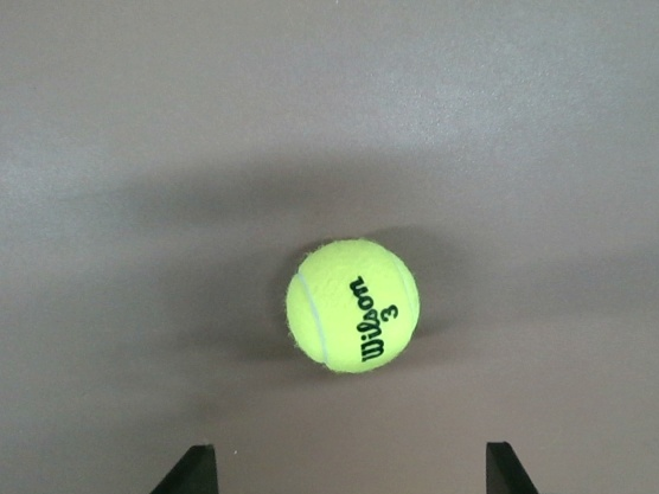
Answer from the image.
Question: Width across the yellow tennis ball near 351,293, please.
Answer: 6.4 cm

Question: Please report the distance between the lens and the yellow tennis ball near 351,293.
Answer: 20.8 cm

